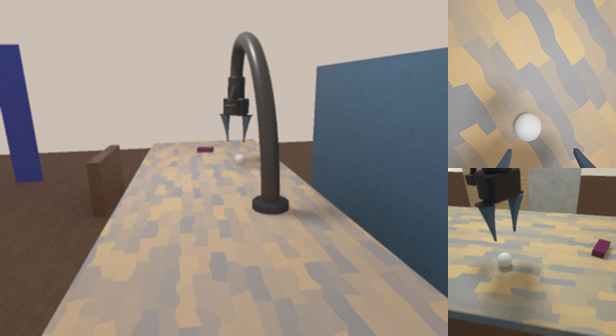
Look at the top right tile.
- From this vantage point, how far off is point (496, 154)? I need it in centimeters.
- ~21.2 cm
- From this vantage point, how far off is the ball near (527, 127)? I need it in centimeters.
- ~17.0 cm
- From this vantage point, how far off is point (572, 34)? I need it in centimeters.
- ~19.8 cm
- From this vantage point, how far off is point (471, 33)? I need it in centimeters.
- ~19.6 cm
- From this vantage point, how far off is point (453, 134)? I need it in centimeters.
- ~20.9 cm
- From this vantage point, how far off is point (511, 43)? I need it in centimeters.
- ~19.8 cm
